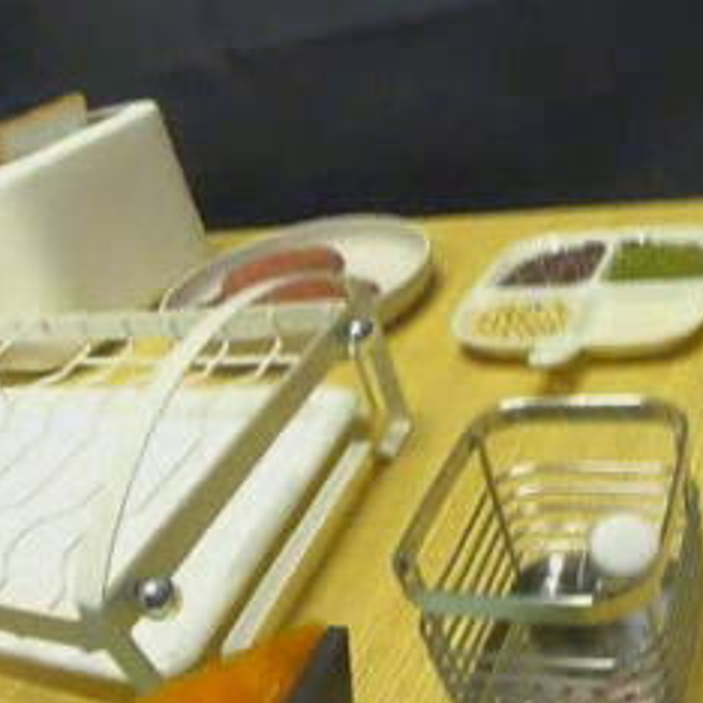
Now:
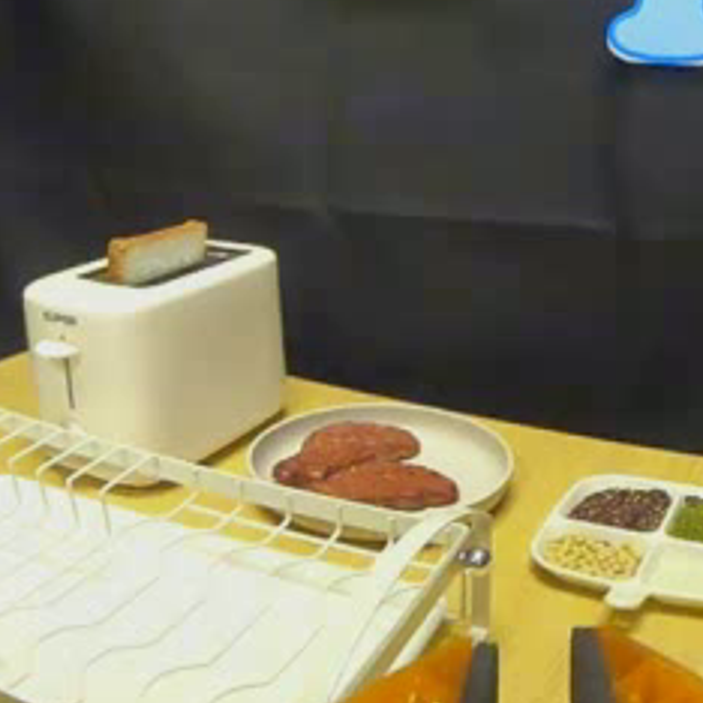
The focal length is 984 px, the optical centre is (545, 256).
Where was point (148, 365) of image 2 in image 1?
[38, 237]
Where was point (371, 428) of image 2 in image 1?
[291, 254]
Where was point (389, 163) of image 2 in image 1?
[264, 0]
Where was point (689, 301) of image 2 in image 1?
[603, 63]
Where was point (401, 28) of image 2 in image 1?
out of view
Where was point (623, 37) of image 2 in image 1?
out of view
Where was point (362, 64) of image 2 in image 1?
out of view
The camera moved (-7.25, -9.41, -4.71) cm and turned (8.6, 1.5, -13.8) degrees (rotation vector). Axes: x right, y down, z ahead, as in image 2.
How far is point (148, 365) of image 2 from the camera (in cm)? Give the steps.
Same point in image 1: (38, 237)
Lens distortion: too large to triangulate
Estimated depth ≈ 63.6 cm
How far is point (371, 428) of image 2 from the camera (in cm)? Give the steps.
Same point in image 1: (291, 254)
Lens distortion: too large to triangulate
Estimated depth ≈ 75.4 cm
